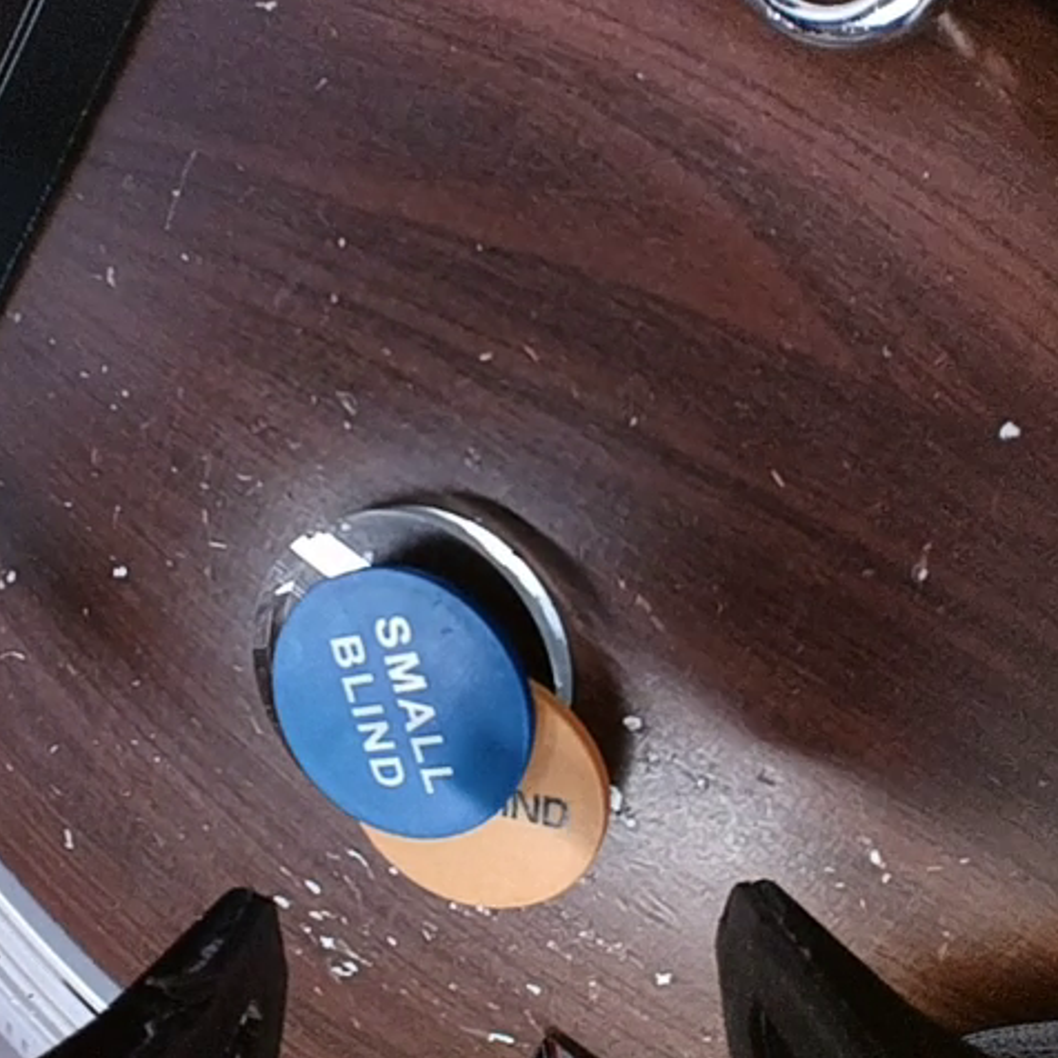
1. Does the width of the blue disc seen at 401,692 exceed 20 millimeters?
Yes
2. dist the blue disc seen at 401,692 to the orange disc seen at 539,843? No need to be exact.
I get 35 millimeters.
